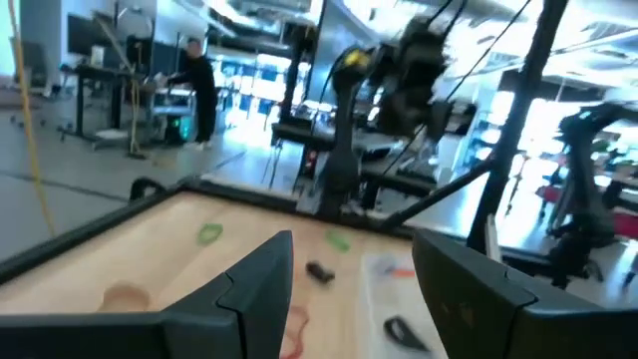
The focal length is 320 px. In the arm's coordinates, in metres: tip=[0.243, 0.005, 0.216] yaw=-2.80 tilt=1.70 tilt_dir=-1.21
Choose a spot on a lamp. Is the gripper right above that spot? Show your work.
Lamp: at (320, 272)
Where the gripper would land: below the image
Error right in the image ≈ 0.031 m
Error up in the image ≈ 0.375 m
Image right, in the arm's axes = (cos(yaw), sin(yaw)) = (cos(-2.80), sin(-2.80)) = (-0.942, -0.335)
Image up, in the arm's axes = (-sin(yaw), cos(yaw)) = (0.335, -0.942)
Move = error right × image right + error up × image up = 0.031 × (-0.942, -0.335) + 0.375 × (0.335, -0.942) = (0.096, -0.364) m
Target = tip + move = (0.243, 0.005) + (0.096, -0.364) = (0.339, -0.359) m
Distance to move = √(0.096² + (-0.364)²) = 0.376 m
Lined up (within 0.02 m)? 0.376 ≥ 0.02, so no
